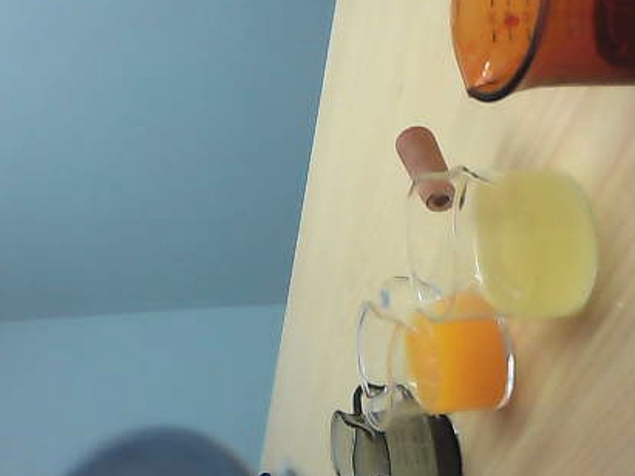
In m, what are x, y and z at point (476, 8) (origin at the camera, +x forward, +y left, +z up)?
(0.228, -0.051, 0.074)

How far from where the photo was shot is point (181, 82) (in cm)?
196.2

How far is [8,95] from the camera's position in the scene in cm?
191.6

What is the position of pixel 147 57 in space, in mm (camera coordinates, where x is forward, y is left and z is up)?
(1873, 462, 490)

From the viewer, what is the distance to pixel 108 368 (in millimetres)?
2737

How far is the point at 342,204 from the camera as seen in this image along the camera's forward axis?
2.086ft

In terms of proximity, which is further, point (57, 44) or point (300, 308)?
point (57, 44)

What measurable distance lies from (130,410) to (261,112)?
4.182ft

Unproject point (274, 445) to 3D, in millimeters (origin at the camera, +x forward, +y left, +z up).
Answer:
(1145, 70, -334)

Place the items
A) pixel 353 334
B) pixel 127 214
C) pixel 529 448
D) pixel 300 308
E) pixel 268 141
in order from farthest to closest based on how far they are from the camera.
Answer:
pixel 127 214 → pixel 268 141 → pixel 300 308 → pixel 353 334 → pixel 529 448

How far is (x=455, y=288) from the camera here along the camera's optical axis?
0.908 feet

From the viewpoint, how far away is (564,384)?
0.294 metres

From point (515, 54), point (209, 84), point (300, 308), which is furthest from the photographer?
point (209, 84)

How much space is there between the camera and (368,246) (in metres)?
0.562

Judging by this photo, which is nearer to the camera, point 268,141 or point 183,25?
point 183,25

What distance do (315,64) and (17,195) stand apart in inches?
41.91

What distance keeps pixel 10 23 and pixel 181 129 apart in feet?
1.859

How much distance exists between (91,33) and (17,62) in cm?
23.0

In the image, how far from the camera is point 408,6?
445 mm

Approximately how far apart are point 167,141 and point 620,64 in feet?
6.664

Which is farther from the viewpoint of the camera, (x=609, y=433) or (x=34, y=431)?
(x=34, y=431)

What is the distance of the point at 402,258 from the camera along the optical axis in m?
0.482

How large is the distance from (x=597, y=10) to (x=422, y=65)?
0.247 m
